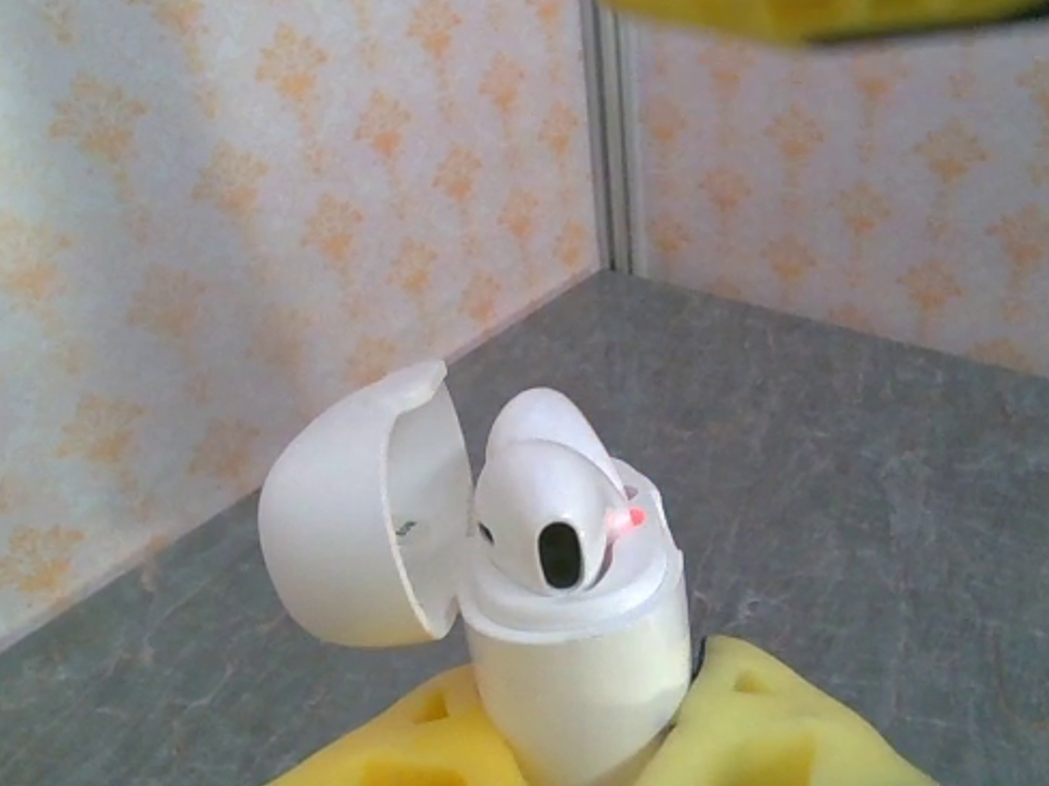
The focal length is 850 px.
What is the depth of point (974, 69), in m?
0.66
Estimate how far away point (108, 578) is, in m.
0.58
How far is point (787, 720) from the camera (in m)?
0.07
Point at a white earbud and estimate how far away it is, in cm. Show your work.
Location: (551, 514)
Edge pixels: (480, 476), (607, 553)
Span in pixels = √((607 - 480)² + (553 - 476)²) = 149 px
True span ≈ 1.3 cm
Distance = focal length · true span / span in pixels = 850 · 1.3 / 149 = 7.4 cm
